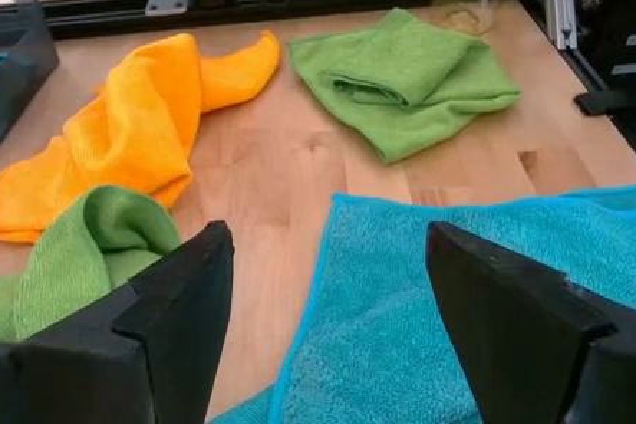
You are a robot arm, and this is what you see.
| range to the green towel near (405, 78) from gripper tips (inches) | 13.1 |
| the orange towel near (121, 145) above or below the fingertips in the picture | above |
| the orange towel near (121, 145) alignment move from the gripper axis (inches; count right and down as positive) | [-5.1, 1.6] |
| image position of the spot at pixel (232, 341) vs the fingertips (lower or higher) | lower |
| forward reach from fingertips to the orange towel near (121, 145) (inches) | 8.7 |
